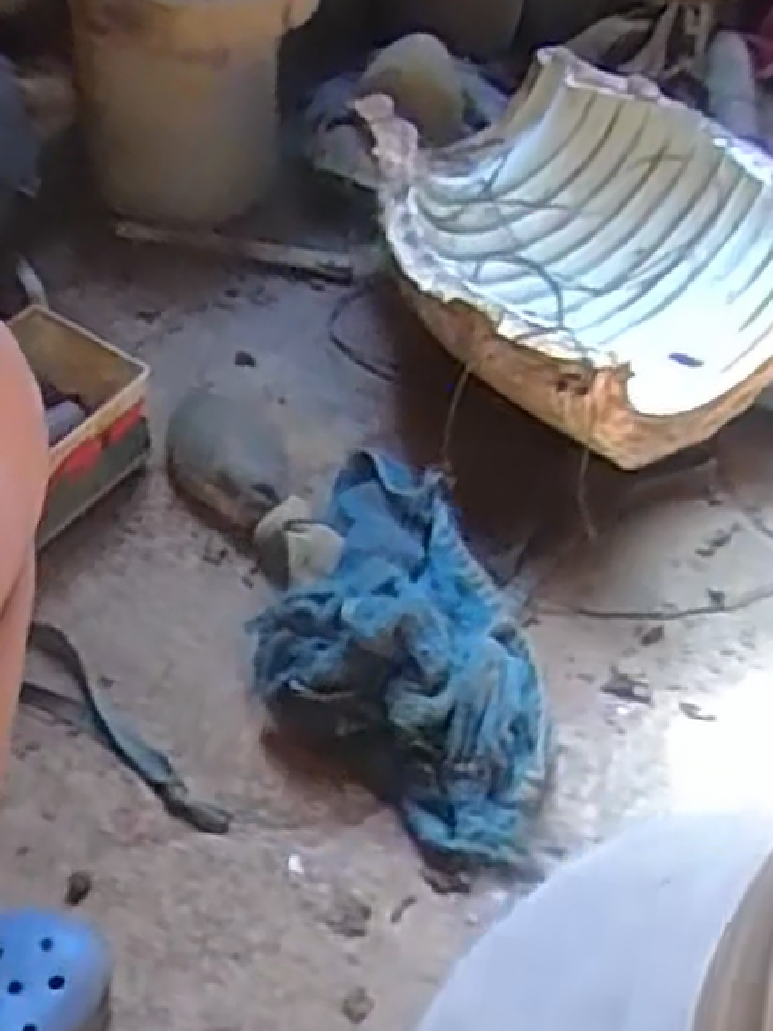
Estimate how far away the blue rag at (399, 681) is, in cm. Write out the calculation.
Edge pixels: (264, 608), (529, 852)
Real span: about 24.2 cm
Apparent span = sqrt((529 - 264)^2 + (852 - 608)^2) = 360 px
Focal length: about 1260 px
Depth = focal length * real span / apparent span = 1260 * 24.2 / 360 = 84.7 cm
